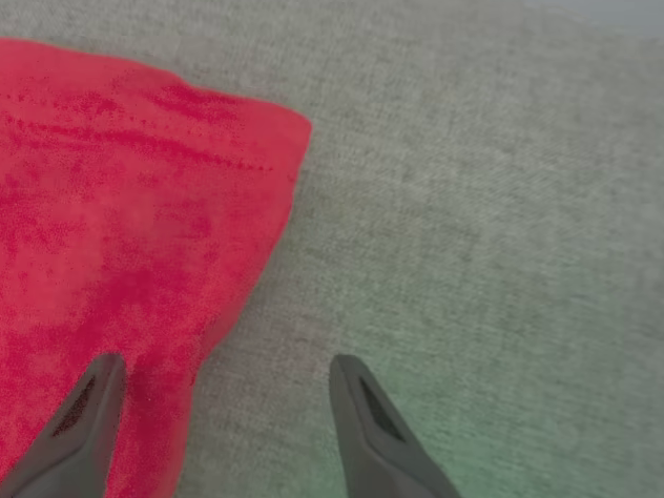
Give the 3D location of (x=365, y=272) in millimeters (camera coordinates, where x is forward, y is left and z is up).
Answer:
(142, -8, -6)

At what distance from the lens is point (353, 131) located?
0.157 meters

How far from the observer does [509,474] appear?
134 millimetres

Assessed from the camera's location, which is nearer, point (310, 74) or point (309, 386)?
point (309, 386)

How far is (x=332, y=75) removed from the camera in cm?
16.3

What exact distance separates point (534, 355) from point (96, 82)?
0.448 feet

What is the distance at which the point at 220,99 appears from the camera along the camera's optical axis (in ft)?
0.475

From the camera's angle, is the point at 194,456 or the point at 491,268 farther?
the point at 491,268

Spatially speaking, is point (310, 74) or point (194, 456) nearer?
point (194, 456)

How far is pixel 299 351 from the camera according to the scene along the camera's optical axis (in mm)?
132

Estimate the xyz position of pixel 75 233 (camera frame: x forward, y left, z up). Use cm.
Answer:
(12.2, 6.4, 0.4)

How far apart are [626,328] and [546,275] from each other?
0.080ft

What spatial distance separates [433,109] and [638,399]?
9.4 cm

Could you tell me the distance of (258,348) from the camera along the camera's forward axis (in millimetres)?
130

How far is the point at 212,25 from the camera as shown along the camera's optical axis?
16.1cm

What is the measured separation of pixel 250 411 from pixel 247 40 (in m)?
0.111

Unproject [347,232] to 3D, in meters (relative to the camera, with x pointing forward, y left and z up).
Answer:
(0.145, -0.004, 0.004)

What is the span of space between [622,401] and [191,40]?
6.14 inches

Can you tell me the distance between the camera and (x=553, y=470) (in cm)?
13.7

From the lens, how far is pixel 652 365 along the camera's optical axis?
15.0 centimetres
